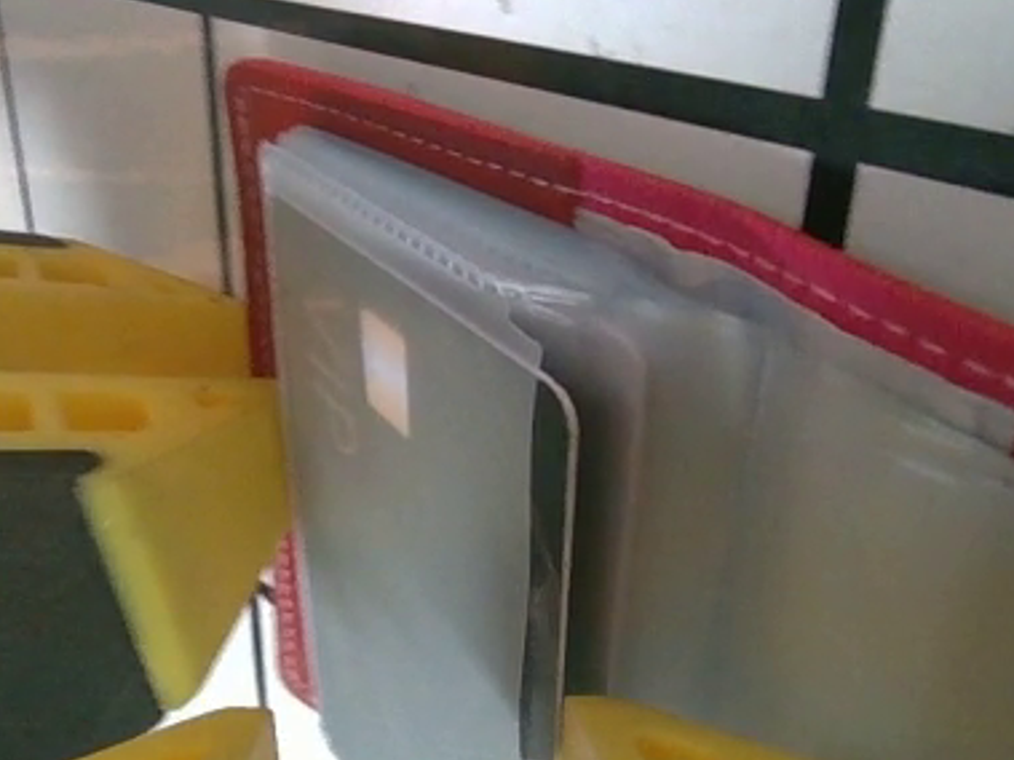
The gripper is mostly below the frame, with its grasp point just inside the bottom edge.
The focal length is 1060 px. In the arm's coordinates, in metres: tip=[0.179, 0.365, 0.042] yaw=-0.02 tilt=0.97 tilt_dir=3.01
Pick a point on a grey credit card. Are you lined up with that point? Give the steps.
Grey credit card: pixel (408, 574)
Where the gripper would land if lowered vertically: (528, 700)
Offset right in the picture ≈ -0.020 m
Offset up in the picture ≈ 0.003 m
Picture right, in the arm's axes = (cos(yaw), sin(yaw)) = (cos(-0.02), sin(-0.02)) = (1.000, -0.020)
Picture up, in the arm's axes = (-sin(yaw), cos(yaw)) = (0.020, 1.000)
Move = offset right × picture right + offset up × picture up = -0.020 × (1.000, -0.020) + 0.003 × (0.020, 1.000) = (-0.020, 0.003) m
Goal = tip + move = (0.179, 0.365) + (-0.020, 0.003) = (0.159, 0.368) m
Length of the move = √((-0.020)² + 0.003²) = 0.02022 m
Lined up (within 0.02 m)? 0.02022 ≥ 0.02, so no
